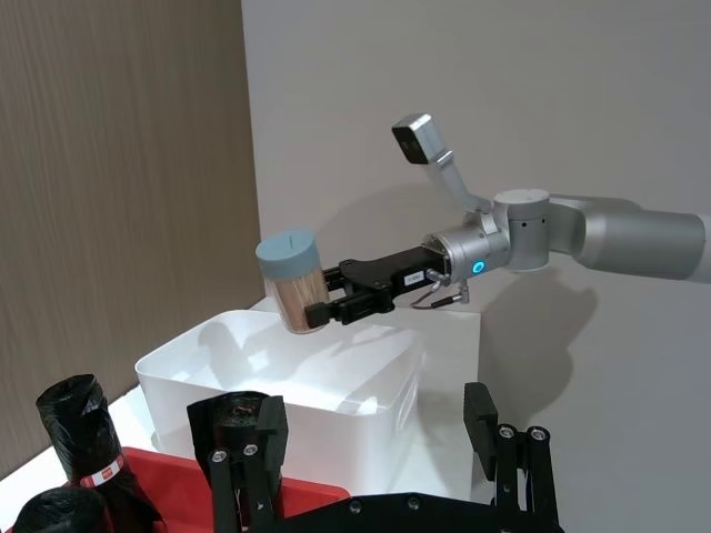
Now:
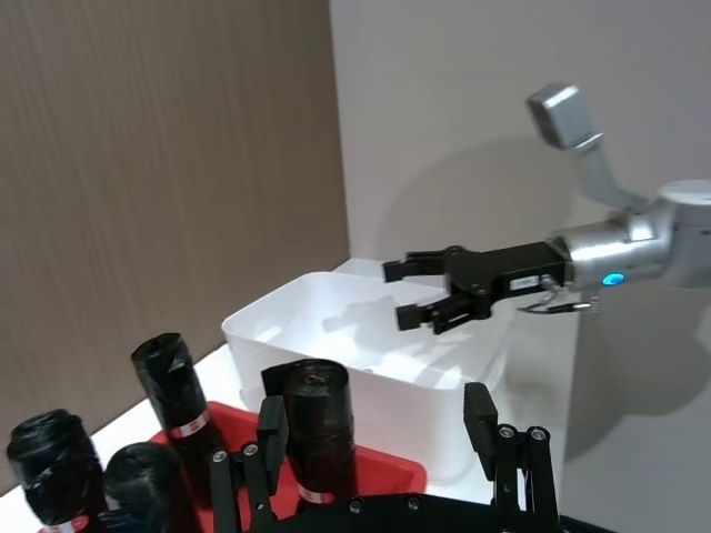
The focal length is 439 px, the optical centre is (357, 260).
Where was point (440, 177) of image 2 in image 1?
[353, 217]
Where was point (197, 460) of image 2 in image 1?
[109, 510]
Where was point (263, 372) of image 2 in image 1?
[189, 407]
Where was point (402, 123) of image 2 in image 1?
[316, 166]
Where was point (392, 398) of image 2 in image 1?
[315, 426]
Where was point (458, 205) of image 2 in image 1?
[370, 244]
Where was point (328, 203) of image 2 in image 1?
[243, 241]
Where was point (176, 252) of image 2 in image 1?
[81, 291]
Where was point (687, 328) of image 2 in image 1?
[568, 350]
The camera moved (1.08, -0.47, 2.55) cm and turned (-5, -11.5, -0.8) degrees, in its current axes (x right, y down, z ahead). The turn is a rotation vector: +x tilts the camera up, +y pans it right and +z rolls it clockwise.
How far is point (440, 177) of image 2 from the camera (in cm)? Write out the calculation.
In image 1: (353, 217)
Lens distortion: small
Corrected for the turn = (353, 217) rotated by (5, 11.5, 0.8) degrees = (444, 177)
Shift in x = 444 - 440 = 4 px, too small to triangulate
Estimated depth ≈ 86.2 cm
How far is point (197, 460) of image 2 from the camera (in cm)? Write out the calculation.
In image 1: (109, 510)
Lens distortion: small
Corrected for the turn = (109, 510) rotated by (5, 11.5, 0.8) degrees = (219, 441)
Shift in x = 219 - 197 = 22 px
Pixels from centre = 219 - 357 = -138 px
Depth = (focal length * move right - pixels from centre * move ahead) / shift = (439 * 1.08 - (-138) * 2.55) / 22 = (474.12 - (-351.9)) / 22 = 826.02 / 22 = 37.5 cm
